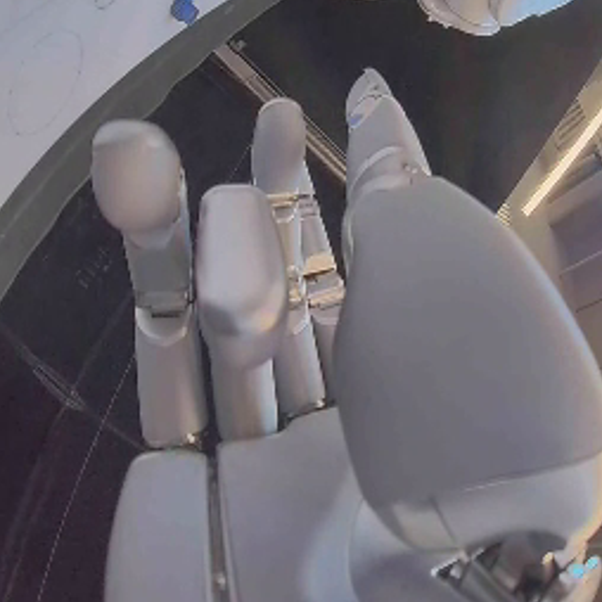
Q: Measure how much further back the spot at pixel (98,311) is relative to the spot at pixel (176,58). Answer in centimetres.
A: 50.0
Q: Compared to the spot at pixel (122,411), how much farther from the lens is the spot at pixel (574,269) (centimetres)?
A: 140.9
Q: How far does the spot at pixel (114,269) lie from the point of view of this shot (centimetres)?
A: 91.0
Q: Can you estimate how far the spot at pixel (122,411) is from the spot at pixel (574,269) (centimetres)?
A: 337.7
Q: Any idea how far the spot at pixel (593,10) is from the spot at pixel (114,269) (centimetres)?
A: 189.9
